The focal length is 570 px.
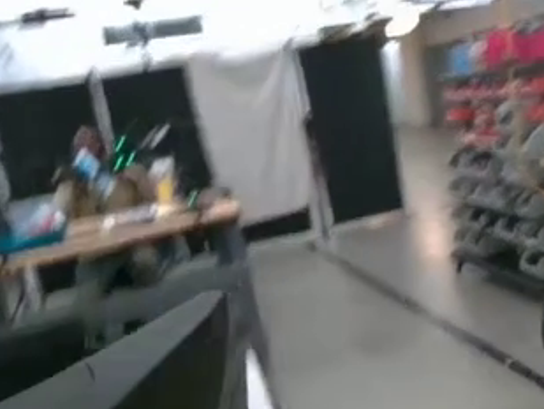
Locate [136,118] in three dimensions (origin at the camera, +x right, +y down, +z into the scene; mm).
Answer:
(-1023, -655, 4564)

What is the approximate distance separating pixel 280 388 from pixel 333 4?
3.541m

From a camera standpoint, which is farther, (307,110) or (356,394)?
(307,110)

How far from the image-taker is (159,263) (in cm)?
334.6

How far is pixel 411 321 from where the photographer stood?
9.699 feet

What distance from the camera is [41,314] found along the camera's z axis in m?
2.494

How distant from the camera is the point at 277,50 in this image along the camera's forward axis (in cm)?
474.0

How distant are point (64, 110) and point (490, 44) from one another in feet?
9.867

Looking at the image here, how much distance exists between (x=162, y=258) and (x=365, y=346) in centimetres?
133.6

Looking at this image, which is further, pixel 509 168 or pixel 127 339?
pixel 509 168

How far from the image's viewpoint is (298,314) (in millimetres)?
3373

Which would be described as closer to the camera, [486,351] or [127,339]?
[127,339]

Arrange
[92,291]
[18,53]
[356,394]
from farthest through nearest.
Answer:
[18,53] → [92,291] → [356,394]

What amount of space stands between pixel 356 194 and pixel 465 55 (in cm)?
201.4

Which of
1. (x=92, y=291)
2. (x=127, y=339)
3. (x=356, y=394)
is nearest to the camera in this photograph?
(x=127, y=339)

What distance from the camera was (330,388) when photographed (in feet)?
8.068

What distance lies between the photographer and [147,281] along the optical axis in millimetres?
3168

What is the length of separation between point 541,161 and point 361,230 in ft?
8.568

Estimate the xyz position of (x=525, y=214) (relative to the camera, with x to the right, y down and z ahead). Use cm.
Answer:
(128.3, 4.8, 274.7)

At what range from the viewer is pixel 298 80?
15.749 ft

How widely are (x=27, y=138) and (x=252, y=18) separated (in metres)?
1.977

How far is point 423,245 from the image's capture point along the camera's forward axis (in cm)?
423.7

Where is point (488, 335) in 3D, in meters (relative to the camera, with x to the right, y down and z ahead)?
(1.040, 0.629, 2.610)
